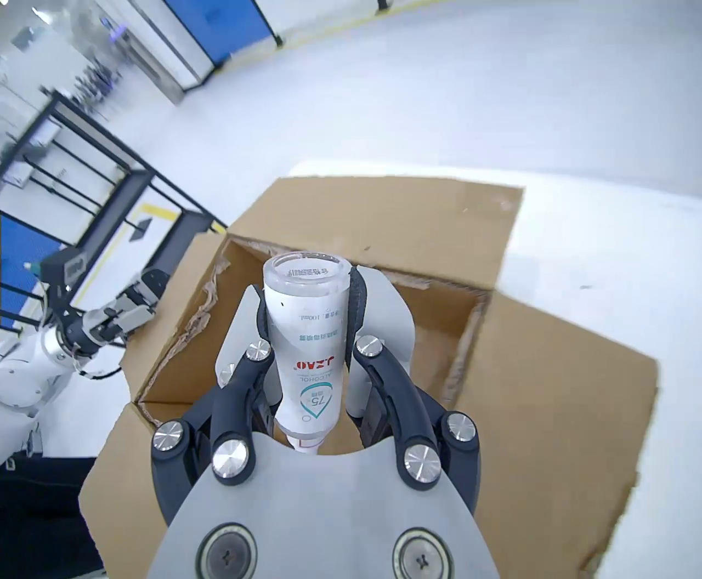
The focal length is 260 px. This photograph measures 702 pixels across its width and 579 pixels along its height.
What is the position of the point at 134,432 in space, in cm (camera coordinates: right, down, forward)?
(-21.1, 15.7, 26.4)

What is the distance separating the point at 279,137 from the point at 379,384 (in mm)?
2400

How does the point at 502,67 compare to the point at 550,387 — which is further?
the point at 502,67

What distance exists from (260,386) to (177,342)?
0.297 meters

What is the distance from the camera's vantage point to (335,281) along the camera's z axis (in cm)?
10.4

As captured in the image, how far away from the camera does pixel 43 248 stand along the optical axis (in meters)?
2.917

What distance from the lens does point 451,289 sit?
0.198m

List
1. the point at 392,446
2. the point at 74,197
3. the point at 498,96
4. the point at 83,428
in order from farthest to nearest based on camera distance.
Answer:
1. the point at 74,197
2. the point at 83,428
3. the point at 498,96
4. the point at 392,446

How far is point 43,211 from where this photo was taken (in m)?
2.857

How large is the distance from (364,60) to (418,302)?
2537 millimetres

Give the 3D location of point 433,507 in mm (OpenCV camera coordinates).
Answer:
(20, 47, 52)

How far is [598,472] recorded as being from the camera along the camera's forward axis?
0.131 m

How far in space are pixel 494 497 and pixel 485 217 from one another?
0.197 m

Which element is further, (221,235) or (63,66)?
(63,66)

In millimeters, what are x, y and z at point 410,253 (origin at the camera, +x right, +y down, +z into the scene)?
(60, -23, 218)

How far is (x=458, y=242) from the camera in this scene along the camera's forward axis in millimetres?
208

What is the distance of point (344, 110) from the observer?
1.857 metres

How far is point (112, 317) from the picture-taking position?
336 mm

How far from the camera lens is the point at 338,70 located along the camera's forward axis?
2.147 m

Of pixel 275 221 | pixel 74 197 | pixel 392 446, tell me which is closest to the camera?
pixel 392 446

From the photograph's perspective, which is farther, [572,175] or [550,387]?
[572,175]

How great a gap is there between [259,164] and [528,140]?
1.778 metres

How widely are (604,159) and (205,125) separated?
3.480m
